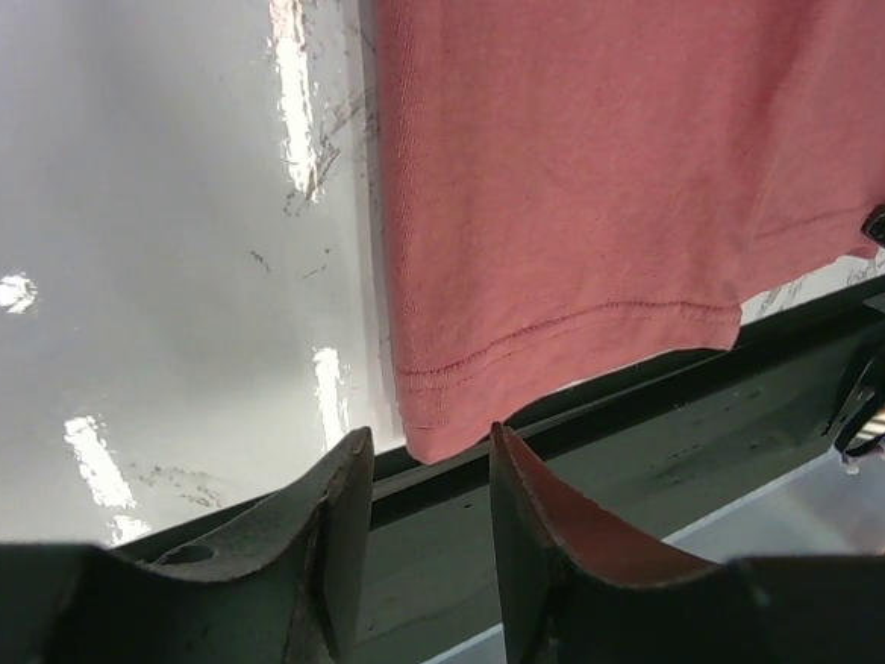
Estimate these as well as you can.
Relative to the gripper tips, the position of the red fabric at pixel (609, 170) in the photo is higher.
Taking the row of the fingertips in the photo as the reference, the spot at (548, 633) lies below it.
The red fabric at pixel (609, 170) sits 9.3 cm from the gripper's fingertips.
